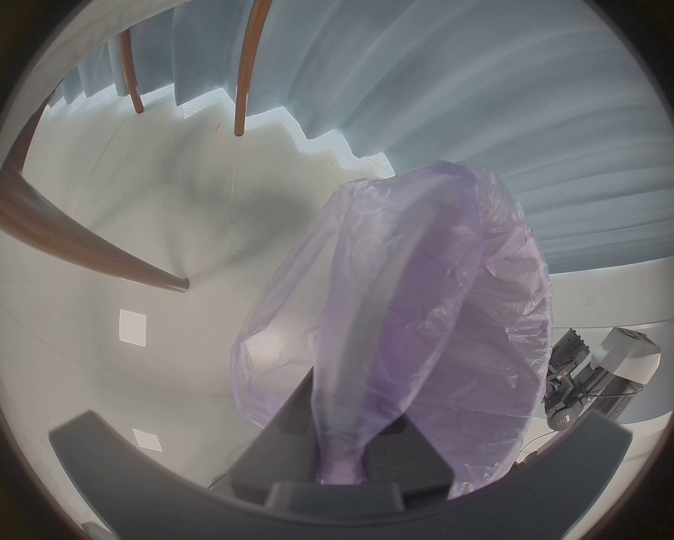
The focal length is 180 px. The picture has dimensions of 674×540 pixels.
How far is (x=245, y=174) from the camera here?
403 mm

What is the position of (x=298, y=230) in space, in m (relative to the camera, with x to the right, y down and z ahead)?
(-0.099, -0.105, 0.467)

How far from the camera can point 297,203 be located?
469 millimetres

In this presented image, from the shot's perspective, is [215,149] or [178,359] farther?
[215,149]

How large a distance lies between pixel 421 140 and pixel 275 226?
20.56 inches

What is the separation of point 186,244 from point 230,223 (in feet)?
0.37

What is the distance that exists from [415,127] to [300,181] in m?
0.40

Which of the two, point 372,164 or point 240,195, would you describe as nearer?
point 240,195

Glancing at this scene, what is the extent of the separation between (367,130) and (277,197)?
12.54 inches

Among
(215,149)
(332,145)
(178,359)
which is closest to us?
(178,359)

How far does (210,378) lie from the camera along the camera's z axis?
0.32 metres

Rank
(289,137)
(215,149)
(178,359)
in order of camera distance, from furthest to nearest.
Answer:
(289,137) > (215,149) > (178,359)

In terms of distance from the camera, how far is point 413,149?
1.664 feet

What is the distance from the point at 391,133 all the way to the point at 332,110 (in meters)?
0.18

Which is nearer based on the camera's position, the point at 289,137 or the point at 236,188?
the point at 236,188

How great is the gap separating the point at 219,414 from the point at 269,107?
2.720ft

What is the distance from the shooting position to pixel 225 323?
1.190ft

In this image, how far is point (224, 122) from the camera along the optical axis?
36.9cm

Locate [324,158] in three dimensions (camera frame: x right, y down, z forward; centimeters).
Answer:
(-3.7, -35.5, 52.2)

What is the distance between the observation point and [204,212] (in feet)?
1.17

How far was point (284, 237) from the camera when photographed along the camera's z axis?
1.466 feet

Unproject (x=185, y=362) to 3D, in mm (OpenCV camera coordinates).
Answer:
(-333, 202, 303)

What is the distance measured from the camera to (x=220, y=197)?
1.226 ft
